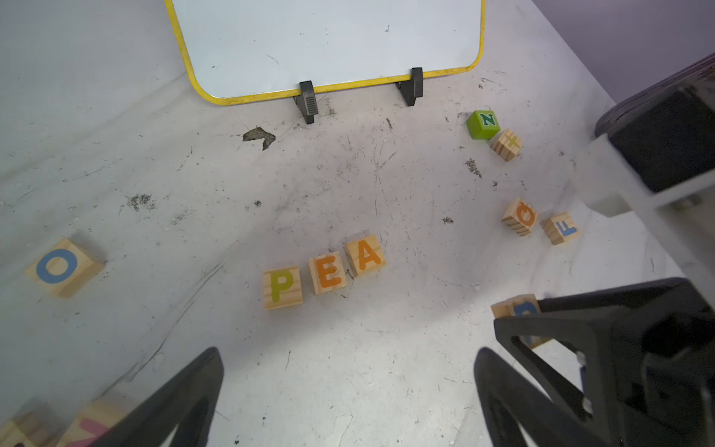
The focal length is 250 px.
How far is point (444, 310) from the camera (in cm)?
24.5
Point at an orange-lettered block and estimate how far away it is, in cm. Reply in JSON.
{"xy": [363, 250], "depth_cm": 23.4}
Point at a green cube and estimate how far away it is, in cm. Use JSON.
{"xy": [482, 124], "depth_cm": 31.7}
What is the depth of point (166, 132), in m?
0.251
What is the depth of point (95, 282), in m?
0.196
